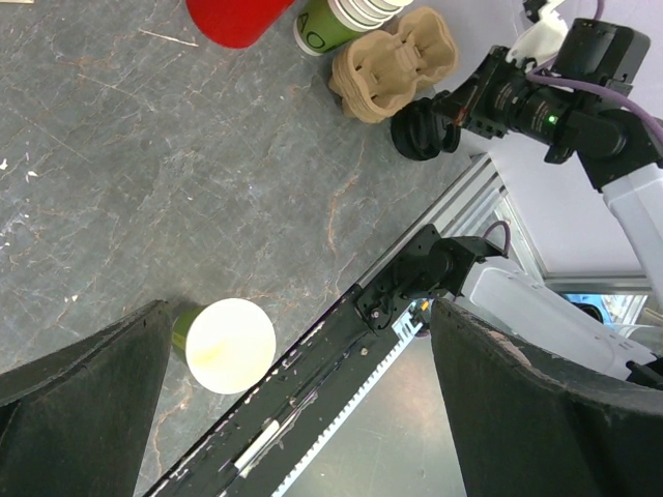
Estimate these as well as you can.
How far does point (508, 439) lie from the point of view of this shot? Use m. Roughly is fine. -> It's about 0.09 m away.
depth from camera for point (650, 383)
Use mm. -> I'd say 405 mm.
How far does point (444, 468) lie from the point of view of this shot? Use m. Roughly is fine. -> I'd say 0.72 m.
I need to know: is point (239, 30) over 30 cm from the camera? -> Yes.
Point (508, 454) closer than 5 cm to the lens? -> No.
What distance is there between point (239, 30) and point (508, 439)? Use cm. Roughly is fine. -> Somewhere around 53 cm.
